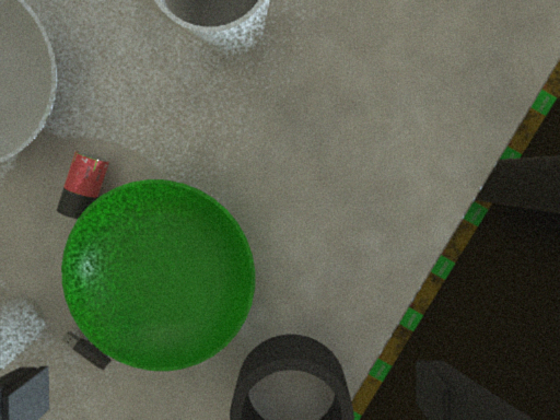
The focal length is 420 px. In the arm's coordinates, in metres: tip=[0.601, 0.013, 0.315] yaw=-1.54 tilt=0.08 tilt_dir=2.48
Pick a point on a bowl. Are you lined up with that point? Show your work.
Bowl: pixel (158, 275)
Spot straight below the gripper: (272, 244)
Error right in the image ≈ -0.096 m
Error up in the image ≈ -0.026 m
Image right, in the arm's axes = (cos(yaw), sin(yaw)) = (cos(-1.54), sin(-1.54)) = (0.031, -1.000)
Image up, in the arm's axes = (-sin(yaw), cos(yaw)) = (1.000, 0.031)
Move = error right × image right + error up × image up = -0.096 × (0.031, -1.000) + (-0.026) × (1.000, 0.031) = (-0.029, 0.095) m
Goal = tip + move = (0.601, 0.013) + (-0.029, 0.095) = (0.572, 0.108) m
Length of the move = √((-0.029)² + 0.095²) = 0.099 m
Lined up (within 0.02 m)? 0.099 ≥ 0.02, so no
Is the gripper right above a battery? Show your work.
Battery: pixel (82, 184)
Spot straight below the gripper: (272, 244)
Error right in the image ≈ -0.147 m
Error up in the image ≈ 0.051 m
Image right, in the arm's axes = (cos(yaw), sin(yaw)) = (cos(-1.54), sin(-1.54)) = (0.031, -1.000)
Image up, in the arm's axes = (-sin(yaw), cos(yaw)) = (1.000, 0.031)
Move = error right × image right + error up × image up = -0.147 × (0.031, -1.000) + 0.051 × (1.000, 0.031) = (0.046, 0.149) m
Goal = tip + move = (0.601, 0.013) + (0.046, 0.149) = (0.647, 0.162) m
Length of the move = √(0.046² + 0.149²) = 0.156 m
Lined up (within 0.02 m)? 0.156 ≥ 0.02, so no
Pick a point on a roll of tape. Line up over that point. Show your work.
Roll of tape: pixel (293, 359)
Spot straight below the gripper: (272, 244)
Error right in the image ≈ 0.018 m
Error up in the image ≈ -0.078 m
Image right, in the arm's axes = (cos(yaw), sin(yaw)) = (cos(-1.54), sin(-1.54)) = (0.031, -1.000)
Image up, in the arm's axes = (-sin(yaw), cos(yaw)) = (1.000, 0.031)
Move = error right × image right + error up × image up = 0.018 × (0.031, -1.000) + (-0.078) × (1.000, 0.031) = (-0.077, -0.020) m
Goal = tip + move = (0.601, 0.013) + (-0.077, -0.020) = (0.524, -0.007) m
Length of the move = √((-0.077)² + (-0.020)²) = 0.080 m
Lined up before moving (within 0.02 m)? 0.080 ≥ 0.02, so no
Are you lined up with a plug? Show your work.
Plug: pixel (86, 350)
Spot straight below the gripper: (272, 244)
Error right in the image ≈ -0.156 m
Error up in the image ≈ -0.089 m
Image right, in the arm's axes = (cos(yaw), sin(yaw)) = (cos(-1.54), sin(-1.54)) = (0.031, -1.000)
Image up, in the arm's axes = (-sin(yaw), cos(yaw)) = (1.000, 0.031)
Move = error right × image right + error up × image up = -0.156 × (0.031, -1.000) + (-0.089) × (1.000, 0.031) = (-0.094, 0.153) m
Goal = tip + move = (0.601, 0.013) + (-0.094, 0.153) = (0.507, 0.166) m
Length of the move = √((-0.094)² + 0.153²) = 0.180 m
Lined up (within 0.02 m)? 0.180 ≥ 0.02, so no
